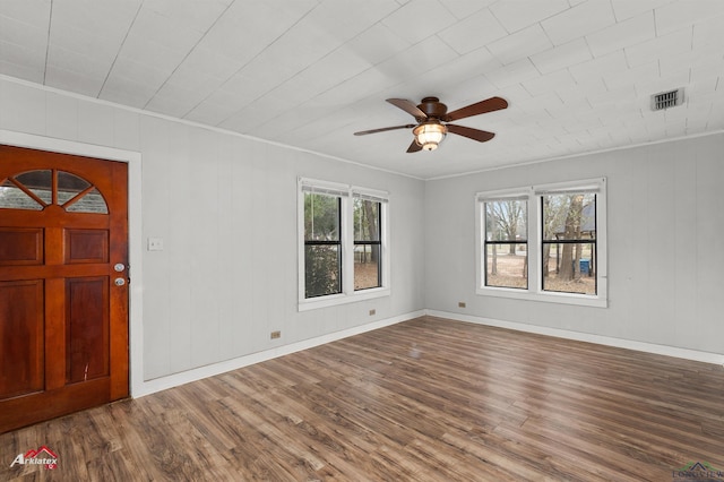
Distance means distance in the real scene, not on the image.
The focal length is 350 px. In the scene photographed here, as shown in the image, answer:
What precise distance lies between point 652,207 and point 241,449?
517 centimetres

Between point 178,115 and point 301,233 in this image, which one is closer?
point 178,115

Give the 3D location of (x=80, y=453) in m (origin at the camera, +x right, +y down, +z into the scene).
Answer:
(-1.85, 1.40, 2.30)

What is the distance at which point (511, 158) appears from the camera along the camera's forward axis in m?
5.05

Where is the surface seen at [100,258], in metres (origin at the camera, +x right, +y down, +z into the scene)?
(-2.25, 0.15, 2.99)

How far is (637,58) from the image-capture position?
2.32m

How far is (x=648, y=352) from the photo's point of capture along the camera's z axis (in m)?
4.30

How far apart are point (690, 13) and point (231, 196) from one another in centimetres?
382

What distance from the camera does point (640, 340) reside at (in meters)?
4.40

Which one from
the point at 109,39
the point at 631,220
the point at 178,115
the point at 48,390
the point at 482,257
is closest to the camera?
the point at 109,39

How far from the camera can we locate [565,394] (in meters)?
3.13

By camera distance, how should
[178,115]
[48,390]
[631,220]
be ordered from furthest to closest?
1. [631,220]
2. [178,115]
3. [48,390]

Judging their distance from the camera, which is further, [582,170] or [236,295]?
[582,170]

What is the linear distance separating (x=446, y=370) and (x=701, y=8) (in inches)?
131

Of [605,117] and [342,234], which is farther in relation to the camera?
[342,234]

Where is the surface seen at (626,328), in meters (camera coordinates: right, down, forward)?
(3.42, 1.13, 4.50)

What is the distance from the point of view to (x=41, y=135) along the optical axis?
8.88 feet

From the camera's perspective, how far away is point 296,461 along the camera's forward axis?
2.20 meters

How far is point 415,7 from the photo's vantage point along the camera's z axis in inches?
71.3

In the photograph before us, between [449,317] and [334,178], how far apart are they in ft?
10.5

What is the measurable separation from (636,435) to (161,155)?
4509 mm

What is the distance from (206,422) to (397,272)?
385cm

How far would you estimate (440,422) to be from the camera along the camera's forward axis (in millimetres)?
2645
